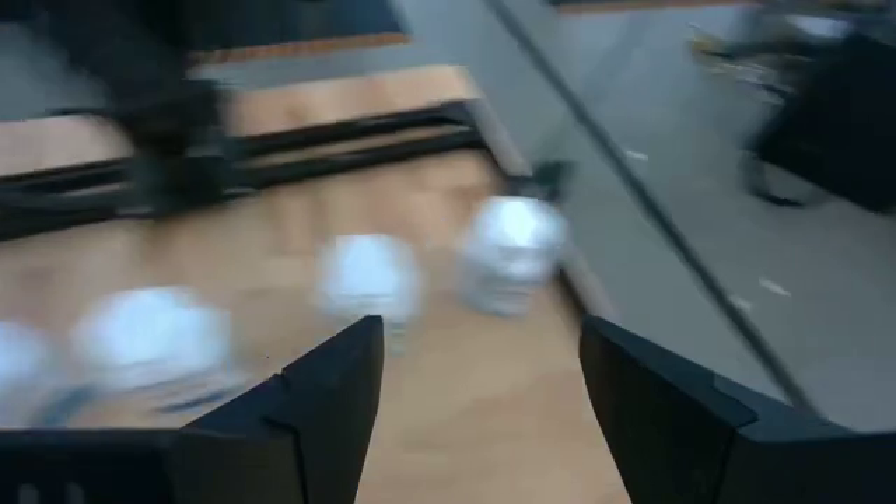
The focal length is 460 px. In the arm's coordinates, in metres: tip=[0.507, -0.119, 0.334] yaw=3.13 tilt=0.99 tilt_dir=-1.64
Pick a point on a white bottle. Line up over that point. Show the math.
White bottle: at (514, 240)
Where the gripper would land: (429, 480)
Offset right in the picture ≈ 0.043 m
Offset up in the picture ≈ 0.119 m
Picture right, in the arm's axes = (cos(yaw), sin(yaw)) = (cos(3.13), sin(3.13)) = (-1.000, 0.012)
Picture up, in the arm's axes = (-sin(yaw), cos(yaw)) = (-0.012, -1.000)
Move = offset right × picture right + offset up × picture up = 0.043 × (-1.000, 0.012) + 0.119 × (-0.012, -1.000) = (-0.044, -0.118) m
Target = tip + move = (0.507, -0.119) + (-0.044, -0.118) = (0.463, -0.237) m
Length of the move = √((-0.044)² + (-0.118)²) = 0.126 m
Lined up before the move (within 0.02 m)? 0.126 ≥ 0.02, so no
